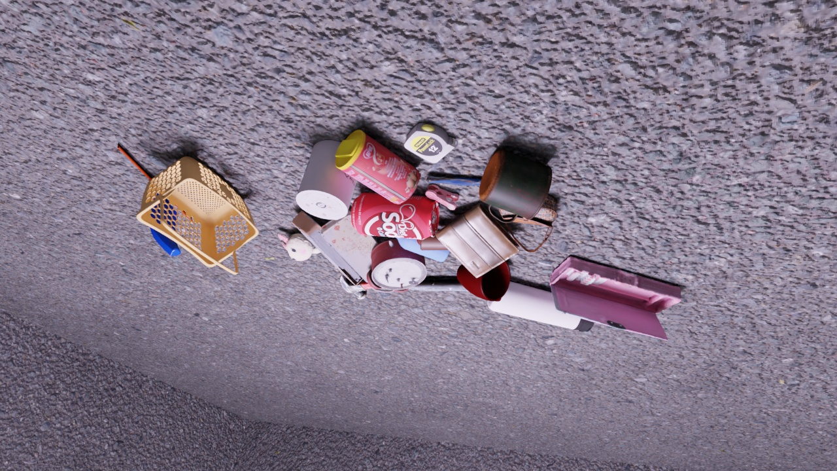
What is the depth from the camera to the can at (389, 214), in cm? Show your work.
Opposite edges: (350, 213), (439, 219)
Physical size parallel to the image plane ≈ 15.4 cm
Size in pixels = √((439 − 350)² + (219 − 213)²) = 89 px
Focal length ≈ 600 px
Depth = focal length × physical size ÷ size in pixels = 600 × 15.4 ÷ 89 = 103.8 cm
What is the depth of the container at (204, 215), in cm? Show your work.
Opposite edges: (151, 178), (248, 242)
Physical size parallel to the image plane ≈ 20.7 cm
Size in pixels = √((248 − 151)² + (242 − 178)²) = 116 px
Depth = focal length × physical size ÷ size in pixels = 600 × 20.7 ÷ 116 = 107.1 cm
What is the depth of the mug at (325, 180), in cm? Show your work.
Opposite edges: (340, 141), (314, 216)
Physical size parallel to the image plane ≈ 12.8 cm
Size in pixels = √((340 − 314)² + (216 − 141)²) = 79 px
Depth = focal length × physical size ÷ size in pixels = 600 × 12.8 ÷ 79 = 97.2 cm
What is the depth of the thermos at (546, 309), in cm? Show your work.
Opposite edges: (488, 302), (591, 328)
Physical size parallel to the image plane ≈ 22.6 cm
Size in pixels = √((591 − 488)² + (328 − 302)²) = 106 px
Depth = focal length × physical size ÷ size in pixels = 600 × 22.6 ÷ 106 = 127.9 cm
